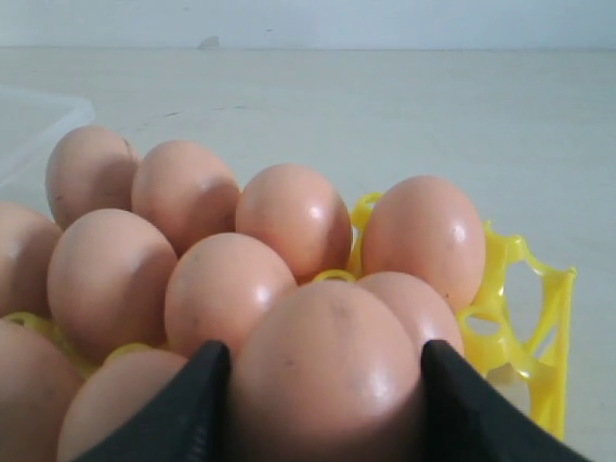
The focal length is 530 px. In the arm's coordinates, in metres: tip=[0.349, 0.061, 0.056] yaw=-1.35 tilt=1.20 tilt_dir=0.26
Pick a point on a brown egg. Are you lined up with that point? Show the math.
Brown egg: at (325, 401)
Where the gripper would land if lowered straight down: (325, 378)
Offset right in the image ≈ 0.002 m
Offset up in the image ≈ -0.020 m
Image right, in the arm's axes = (cos(yaw), sin(yaw)) = (cos(-1.35), sin(-1.35)) = (0.219, -0.976)
Image up, in the arm's axes = (-sin(yaw), cos(yaw)) = (0.976, 0.219)
Move = offset right × image right + offset up × image up = 0.002 × (0.219, -0.976) + (-0.020) × (0.976, 0.219) = (-0.019, -0.006) m
Goal = tip + move = (0.349, 0.061) + (-0.019, -0.006) = (0.330, 0.055) m
Length of the move = √((-0.019)² + (-0.006)²) = 0.01992 m
Lined up (within 0.02 m)? 0.01992 < 0.02, so yes
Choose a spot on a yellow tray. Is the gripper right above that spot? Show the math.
Yellow tray: at (525, 314)
Where the gripper would land if lowered straight down: (325, 378)
Offset right in the image ≈ 0.077 m
Offset up in the image ≈ 0.078 m
Image right, in the arm's axes = (cos(yaw), sin(yaw)) = (cos(-1.35), sin(-1.35)) = (0.219, -0.976)
Image up, in the arm's axes = (-sin(yaw), cos(yaw)) = (0.976, 0.219)
Move = offset right × image right + offset up × image up = 0.077 × (0.219, -0.976) + 0.078 × (0.976, 0.219) = (0.093, -0.058) m
Goal = tip + move = (0.349, 0.061) + (0.093, -0.058) = (0.442, 0.003) m
Length of the move = √(0.093² + (-0.058)²) = 0.110 m
Lined up (within 0.02 m)? 0.110 ≥ 0.02, so no
